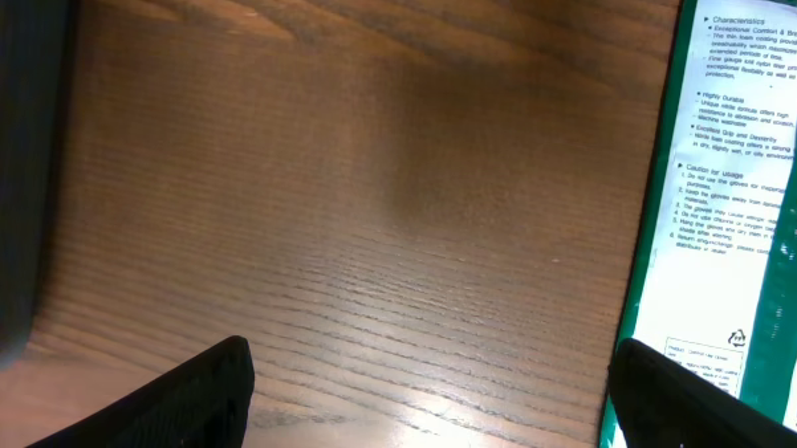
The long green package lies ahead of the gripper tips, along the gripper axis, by 3 inches.
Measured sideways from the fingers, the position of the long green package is 5 inches right.
